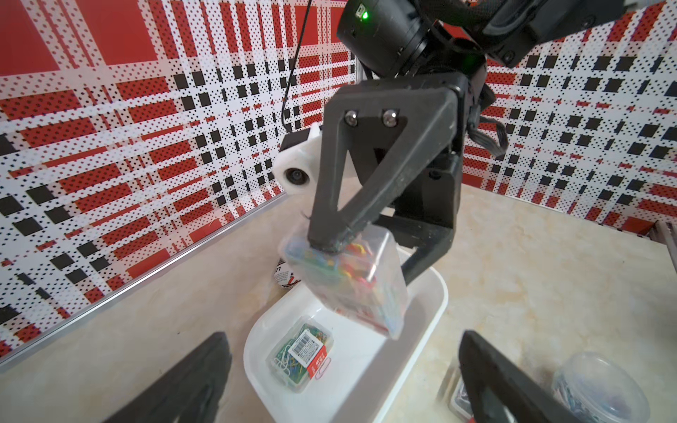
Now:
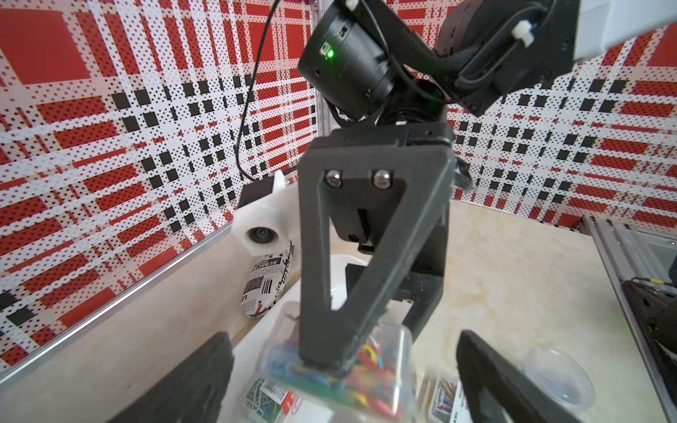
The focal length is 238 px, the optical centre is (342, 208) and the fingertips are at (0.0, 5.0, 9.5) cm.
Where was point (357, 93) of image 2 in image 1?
[389, 53]
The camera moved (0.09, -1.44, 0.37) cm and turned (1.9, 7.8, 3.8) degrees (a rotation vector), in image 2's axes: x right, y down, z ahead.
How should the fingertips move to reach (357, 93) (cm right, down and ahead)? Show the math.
In image 1: (389, 53)
Lens distortion: small, but non-square pixels can throw off triangulation
Estimated depth ~ 16.0 cm
Right of the camera ~ 1.0 cm
Down from the camera ~ -7.2 cm
Offset = (right, down, depth) - fingertips = (1.0, -7.2, 16.0) - (0.0, 5.0, 9.5) = (1.0, -12.2, 6.5) cm
Between the fingers? no
